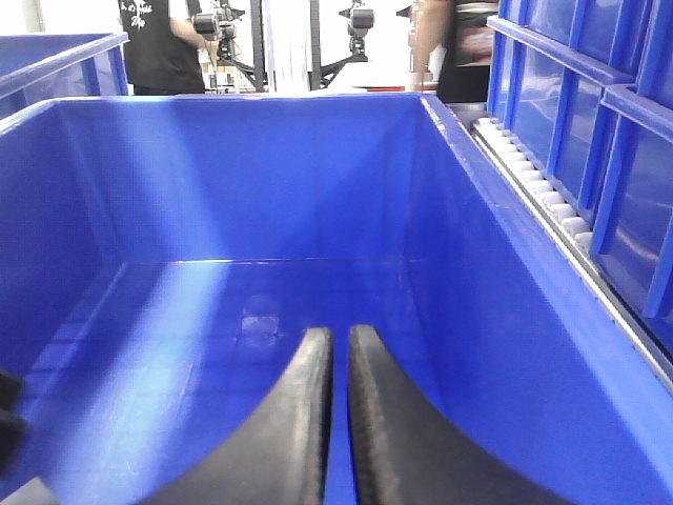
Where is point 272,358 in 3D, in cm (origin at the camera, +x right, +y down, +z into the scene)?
(-5.2, 9.8, 41.8)

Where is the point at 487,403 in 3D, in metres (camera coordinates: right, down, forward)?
(0.079, 0.088, 0.276)

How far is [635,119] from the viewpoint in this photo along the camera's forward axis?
0.45m

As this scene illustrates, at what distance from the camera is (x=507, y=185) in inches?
11.62

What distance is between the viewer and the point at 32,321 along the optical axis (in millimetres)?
413

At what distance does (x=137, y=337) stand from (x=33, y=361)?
3.04 inches

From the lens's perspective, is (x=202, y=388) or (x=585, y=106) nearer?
(x=202, y=388)

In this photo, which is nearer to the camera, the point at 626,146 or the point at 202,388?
the point at 202,388

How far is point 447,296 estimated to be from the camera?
1.187ft

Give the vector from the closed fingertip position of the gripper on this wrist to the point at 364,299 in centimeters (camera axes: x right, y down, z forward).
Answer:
(2.5, 2.9, 36.5)

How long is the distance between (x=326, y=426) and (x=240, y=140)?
1.402 feet

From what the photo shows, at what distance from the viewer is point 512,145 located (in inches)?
33.70

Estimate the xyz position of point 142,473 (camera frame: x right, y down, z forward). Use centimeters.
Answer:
(-12.0, 14.7, 32.4)

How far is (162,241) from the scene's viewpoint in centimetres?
53.8

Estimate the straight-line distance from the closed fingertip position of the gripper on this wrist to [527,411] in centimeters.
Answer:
13.5

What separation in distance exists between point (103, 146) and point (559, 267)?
424 millimetres

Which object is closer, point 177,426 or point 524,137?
point 177,426

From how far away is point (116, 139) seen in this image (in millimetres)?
486

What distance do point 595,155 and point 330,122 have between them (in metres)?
0.31

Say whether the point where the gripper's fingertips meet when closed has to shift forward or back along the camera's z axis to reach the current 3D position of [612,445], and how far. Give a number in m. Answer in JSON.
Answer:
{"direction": "forward", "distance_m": 0.033}

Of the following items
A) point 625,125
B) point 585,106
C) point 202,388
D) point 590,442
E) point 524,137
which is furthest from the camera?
point 524,137

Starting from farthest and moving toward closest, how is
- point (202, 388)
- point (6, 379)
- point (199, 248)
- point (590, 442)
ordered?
point (199, 248), point (202, 388), point (6, 379), point (590, 442)

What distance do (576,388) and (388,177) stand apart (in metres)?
0.35

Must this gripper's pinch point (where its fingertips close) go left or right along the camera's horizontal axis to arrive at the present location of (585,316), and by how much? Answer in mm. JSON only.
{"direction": "right", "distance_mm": 88}

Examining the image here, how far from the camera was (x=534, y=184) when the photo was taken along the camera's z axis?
0.73 m

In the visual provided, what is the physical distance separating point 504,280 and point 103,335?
348 mm

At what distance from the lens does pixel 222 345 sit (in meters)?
0.43
